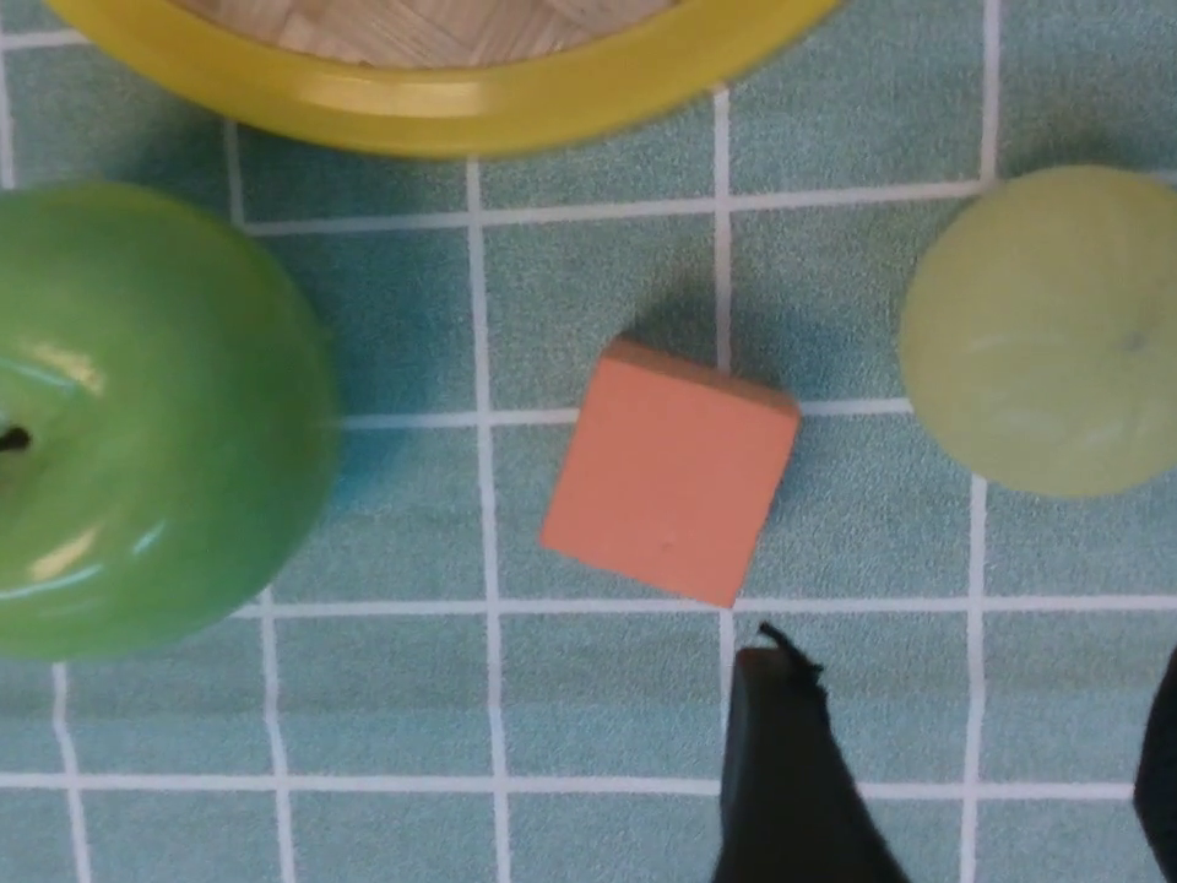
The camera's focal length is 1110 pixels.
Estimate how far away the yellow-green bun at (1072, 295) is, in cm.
18.0
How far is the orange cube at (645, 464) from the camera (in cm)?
18.7
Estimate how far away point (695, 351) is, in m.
0.215
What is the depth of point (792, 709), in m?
0.101
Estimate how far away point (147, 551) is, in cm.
16.8
